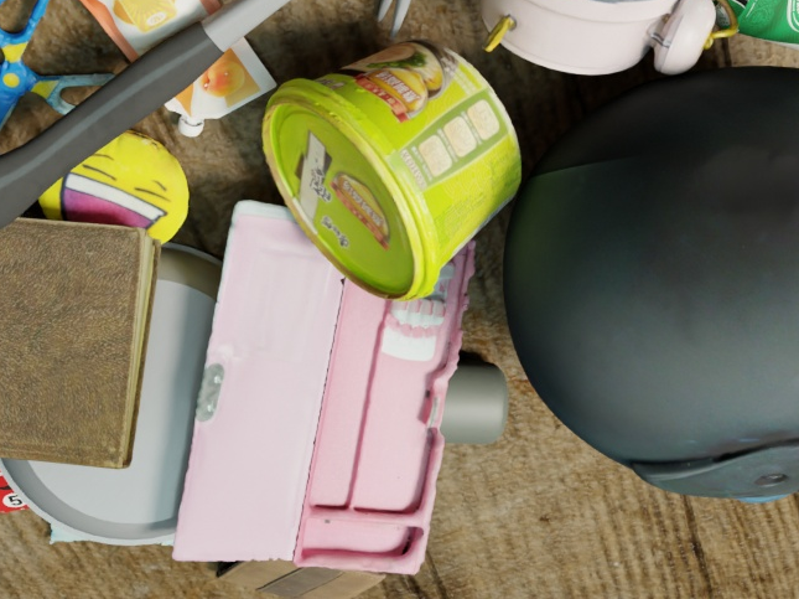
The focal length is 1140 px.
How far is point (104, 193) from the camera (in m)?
0.699
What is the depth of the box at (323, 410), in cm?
74.8
